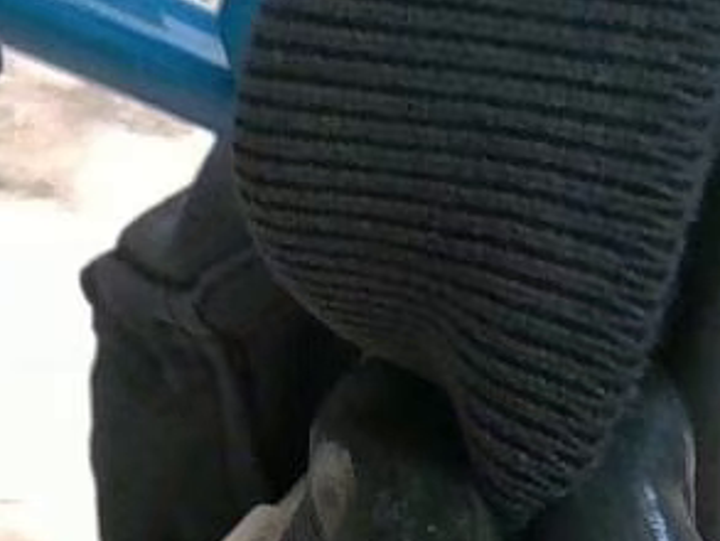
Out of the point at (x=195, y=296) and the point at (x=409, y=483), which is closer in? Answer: The point at (x=409, y=483).
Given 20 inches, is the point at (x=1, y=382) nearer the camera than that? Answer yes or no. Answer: No.
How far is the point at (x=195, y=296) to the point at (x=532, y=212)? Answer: 2.8 inches.
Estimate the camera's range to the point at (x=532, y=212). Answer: 2.4 inches.
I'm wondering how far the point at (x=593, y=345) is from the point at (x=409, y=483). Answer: 0.6 inches.
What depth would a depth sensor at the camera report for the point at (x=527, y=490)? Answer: 2.5 inches.
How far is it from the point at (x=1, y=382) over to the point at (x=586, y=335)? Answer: 37.0 inches.
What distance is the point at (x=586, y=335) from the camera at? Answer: 2.4 inches.
